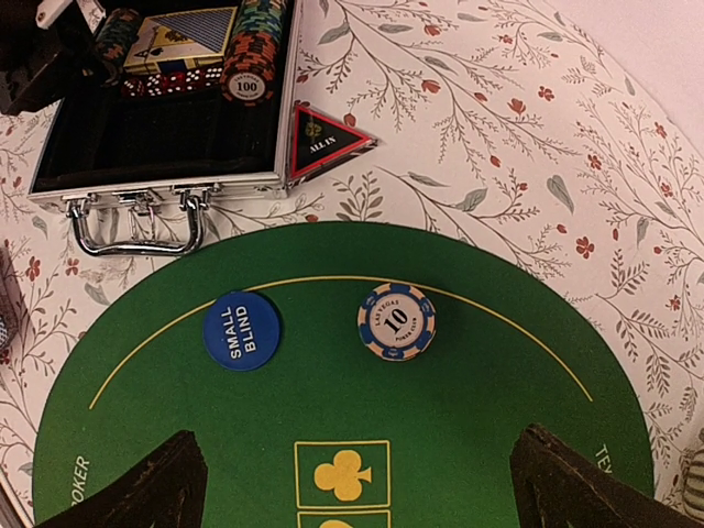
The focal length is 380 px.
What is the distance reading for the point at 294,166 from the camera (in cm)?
23.8

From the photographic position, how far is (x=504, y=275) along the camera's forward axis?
23.1 cm

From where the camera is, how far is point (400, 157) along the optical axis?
25.3cm

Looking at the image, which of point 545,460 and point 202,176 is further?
point 202,176

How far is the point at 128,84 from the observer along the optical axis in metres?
0.245

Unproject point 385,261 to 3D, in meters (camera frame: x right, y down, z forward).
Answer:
(0.020, 0.000, 0.231)

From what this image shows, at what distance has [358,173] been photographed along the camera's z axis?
24.9 cm

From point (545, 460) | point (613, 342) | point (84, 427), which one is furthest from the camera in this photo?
point (613, 342)

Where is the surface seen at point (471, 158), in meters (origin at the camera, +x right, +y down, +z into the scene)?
(0.085, -0.074, 0.255)

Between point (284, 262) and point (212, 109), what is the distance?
13.4 centimetres

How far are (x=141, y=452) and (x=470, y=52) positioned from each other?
0.401 metres

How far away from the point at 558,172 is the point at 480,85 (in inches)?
3.77

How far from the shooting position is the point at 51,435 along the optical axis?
189mm

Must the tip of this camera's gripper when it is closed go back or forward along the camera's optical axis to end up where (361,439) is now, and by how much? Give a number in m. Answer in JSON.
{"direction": "forward", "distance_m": 0.108}

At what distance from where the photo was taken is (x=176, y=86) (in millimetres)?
249

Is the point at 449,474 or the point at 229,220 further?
the point at 229,220

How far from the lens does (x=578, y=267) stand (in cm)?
23.5

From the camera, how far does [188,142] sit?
243 mm

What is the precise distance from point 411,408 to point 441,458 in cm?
3.7

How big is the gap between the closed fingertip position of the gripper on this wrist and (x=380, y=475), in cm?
12.7

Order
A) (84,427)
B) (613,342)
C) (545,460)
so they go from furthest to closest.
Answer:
(613,342)
(84,427)
(545,460)

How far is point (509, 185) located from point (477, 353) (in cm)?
12.2

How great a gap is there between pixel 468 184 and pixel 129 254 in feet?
0.778

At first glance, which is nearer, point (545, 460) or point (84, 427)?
point (545, 460)

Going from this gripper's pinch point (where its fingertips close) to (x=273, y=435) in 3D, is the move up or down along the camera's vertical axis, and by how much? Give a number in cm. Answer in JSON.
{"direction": "down", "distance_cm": 4.9}

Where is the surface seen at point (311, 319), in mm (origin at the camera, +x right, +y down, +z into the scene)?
(-25, 34, 220)

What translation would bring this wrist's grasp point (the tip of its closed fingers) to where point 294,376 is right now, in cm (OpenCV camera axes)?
(-3.6, 1.5, 11.7)
